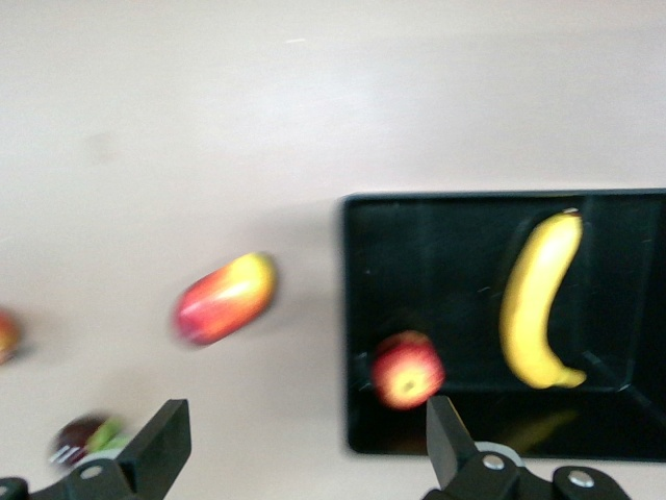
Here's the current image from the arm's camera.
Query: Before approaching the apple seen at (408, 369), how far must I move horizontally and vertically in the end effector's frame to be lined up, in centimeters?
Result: 8.1 right, 7.0 down
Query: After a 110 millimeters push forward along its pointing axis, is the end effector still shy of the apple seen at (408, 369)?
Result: yes
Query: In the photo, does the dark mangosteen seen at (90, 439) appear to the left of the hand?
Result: yes
